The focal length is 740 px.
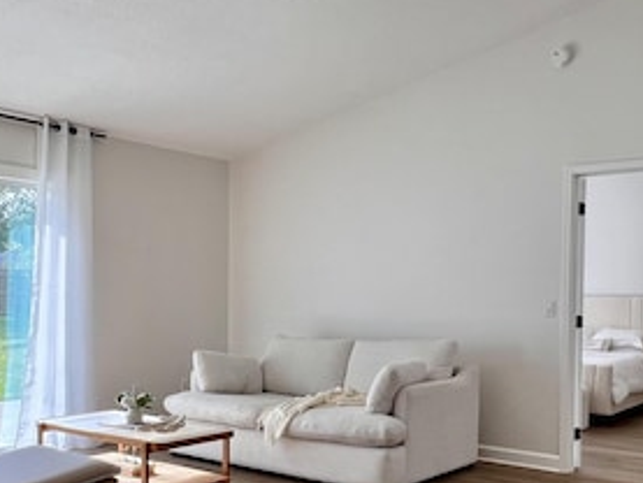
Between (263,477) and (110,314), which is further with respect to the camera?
(110,314)

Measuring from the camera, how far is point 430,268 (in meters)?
5.47

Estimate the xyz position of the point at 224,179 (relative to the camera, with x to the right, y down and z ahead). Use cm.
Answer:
(-86, -54, 683)

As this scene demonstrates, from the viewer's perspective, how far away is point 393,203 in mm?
5717

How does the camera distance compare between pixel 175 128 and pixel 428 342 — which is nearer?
pixel 428 342

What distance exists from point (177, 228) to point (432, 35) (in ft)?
8.97

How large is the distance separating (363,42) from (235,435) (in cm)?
272

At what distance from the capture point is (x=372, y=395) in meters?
4.32

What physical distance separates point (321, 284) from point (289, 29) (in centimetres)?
222

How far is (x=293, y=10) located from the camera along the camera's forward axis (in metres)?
4.50

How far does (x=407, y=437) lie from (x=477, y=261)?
4.99 ft

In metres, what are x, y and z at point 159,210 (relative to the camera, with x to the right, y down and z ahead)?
(-1.33, -0.25, 6.28)

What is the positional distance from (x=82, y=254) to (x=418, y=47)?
2.82 metres

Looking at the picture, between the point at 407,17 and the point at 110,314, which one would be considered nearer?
the point at 407,17

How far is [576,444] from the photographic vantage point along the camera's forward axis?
4789 mm

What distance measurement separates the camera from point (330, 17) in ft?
15.1

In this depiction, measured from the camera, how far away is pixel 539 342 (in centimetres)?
488

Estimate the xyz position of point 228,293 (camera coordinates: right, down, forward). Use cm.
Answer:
(-83, 49, 681)

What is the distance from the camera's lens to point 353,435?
4233mm

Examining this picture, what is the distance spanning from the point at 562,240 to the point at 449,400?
1310 millimetres

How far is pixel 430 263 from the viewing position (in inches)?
216
